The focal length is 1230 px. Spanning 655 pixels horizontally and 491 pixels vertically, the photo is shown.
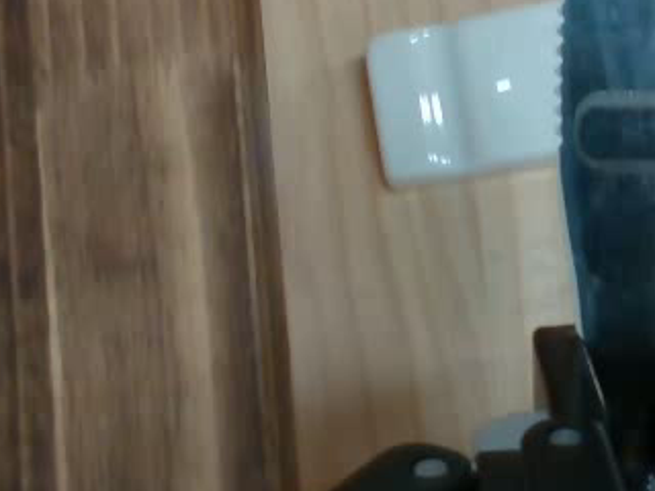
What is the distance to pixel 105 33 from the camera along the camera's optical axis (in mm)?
281

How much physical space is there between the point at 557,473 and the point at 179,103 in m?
0.157

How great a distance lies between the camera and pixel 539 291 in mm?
349

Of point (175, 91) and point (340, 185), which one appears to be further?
point (340, 185)

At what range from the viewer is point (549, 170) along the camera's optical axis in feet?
1.155

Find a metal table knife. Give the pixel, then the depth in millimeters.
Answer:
(619, 66), 167 millimeters

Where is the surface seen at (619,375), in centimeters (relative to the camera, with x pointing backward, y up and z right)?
(-18.5, -2.0, 4.4)

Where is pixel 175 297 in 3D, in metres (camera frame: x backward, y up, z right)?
(-0.268, -0.011, -0.032)

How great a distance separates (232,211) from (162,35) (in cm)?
4.3

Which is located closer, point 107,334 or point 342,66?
point 107,334

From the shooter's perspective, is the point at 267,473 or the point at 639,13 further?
the point at 267,473

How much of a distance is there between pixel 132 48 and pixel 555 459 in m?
0.167

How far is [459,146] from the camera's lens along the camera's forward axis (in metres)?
0.349

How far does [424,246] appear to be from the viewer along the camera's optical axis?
1.186 ft

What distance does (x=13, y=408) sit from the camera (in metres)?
0.277

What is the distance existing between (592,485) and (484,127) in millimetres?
221

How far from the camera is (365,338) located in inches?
14.37

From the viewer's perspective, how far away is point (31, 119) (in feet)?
0.934

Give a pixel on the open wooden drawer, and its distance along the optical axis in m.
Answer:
(447, 293), 0.358 m
